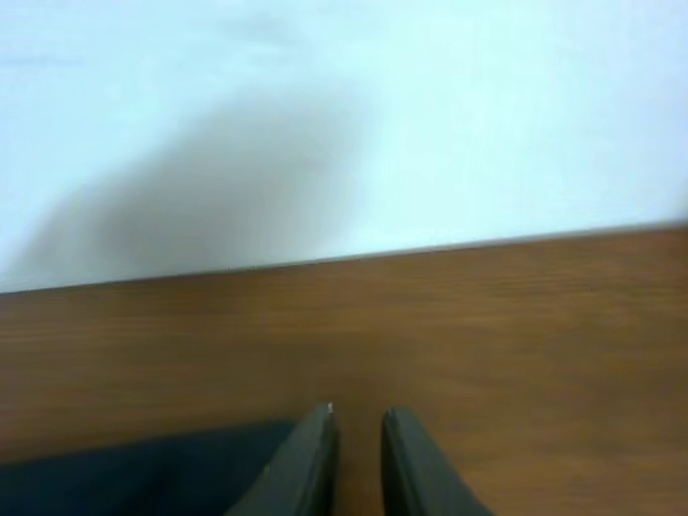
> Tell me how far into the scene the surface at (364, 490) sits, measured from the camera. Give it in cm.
14.5 cm
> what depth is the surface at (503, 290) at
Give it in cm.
17.7 cm
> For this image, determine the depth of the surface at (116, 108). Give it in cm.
14.6 cm
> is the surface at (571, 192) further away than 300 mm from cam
No
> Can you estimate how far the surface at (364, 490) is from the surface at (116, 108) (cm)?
14.3 cm
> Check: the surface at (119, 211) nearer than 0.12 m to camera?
No
